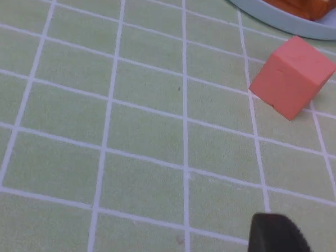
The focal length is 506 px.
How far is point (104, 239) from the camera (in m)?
0.244
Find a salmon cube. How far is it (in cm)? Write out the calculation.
Position in the image: (293, 76)
Opposite edges: (270, 105), (315, 48)
Span in the image = sqrt((315 - 270)^2 + (105 - 48)^2) = 73 px
True span ≈ 4.8 cm
Depth = focal length * true span / span in the image = 506 * 4.8 / 73 = 33.3 cm
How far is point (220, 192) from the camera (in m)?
0.289
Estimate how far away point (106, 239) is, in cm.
24.5
